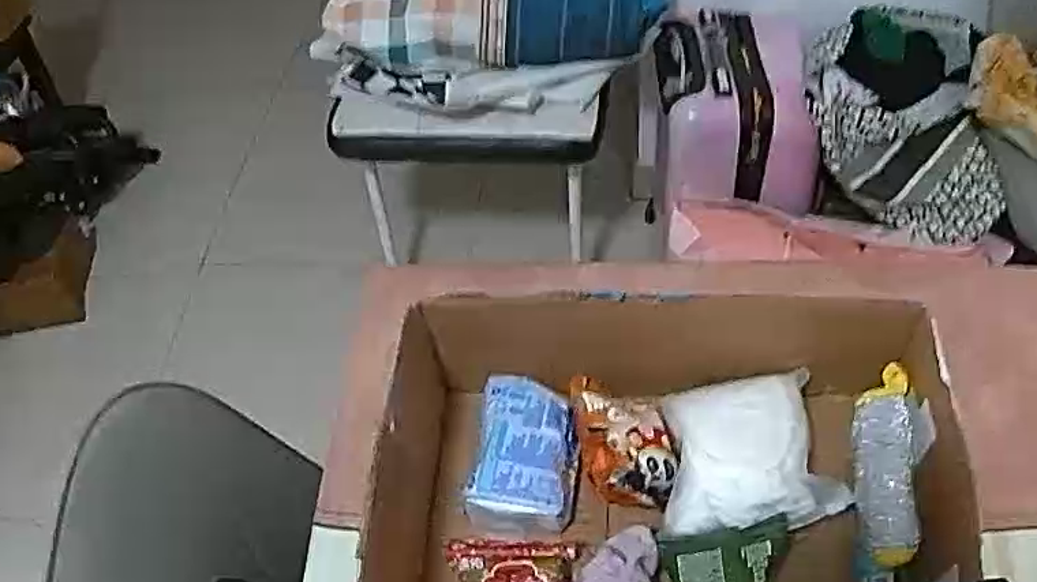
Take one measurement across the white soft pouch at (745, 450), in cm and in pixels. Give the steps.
Actual span ≈ 9.4 cm
Edges: (734, 380), (758, 521)
Span in the image = √((758 − 734)² + (521 − 380)²) = 143 px
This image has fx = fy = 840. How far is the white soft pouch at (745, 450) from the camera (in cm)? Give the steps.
Depth = focal length × actual span / span in the image = 840 × 9.4 / 143 = 55.2 cm
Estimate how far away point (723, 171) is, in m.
1.20
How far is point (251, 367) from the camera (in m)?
1.49
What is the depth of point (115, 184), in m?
1.80
